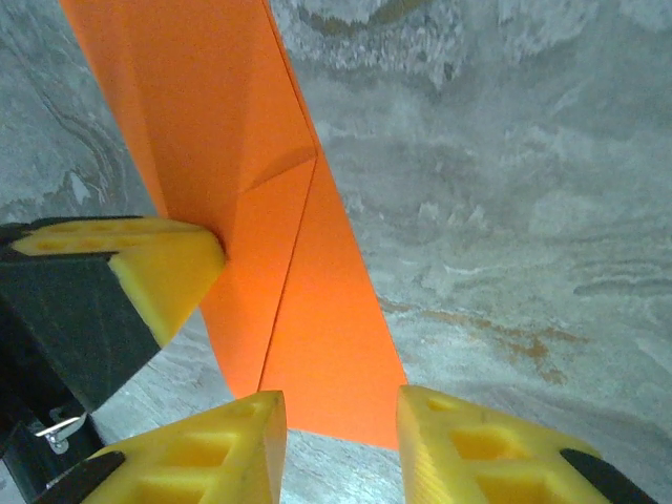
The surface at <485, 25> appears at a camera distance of 7.7 cm.
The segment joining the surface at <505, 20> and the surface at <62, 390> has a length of 16.9 cm.
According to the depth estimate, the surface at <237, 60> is 11.9 cm from the camera.
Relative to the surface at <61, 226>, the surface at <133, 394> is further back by 15.0 cm.
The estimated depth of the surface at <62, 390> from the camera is 14.1 cm.
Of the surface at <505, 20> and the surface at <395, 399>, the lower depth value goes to the surface at <505, 20>.
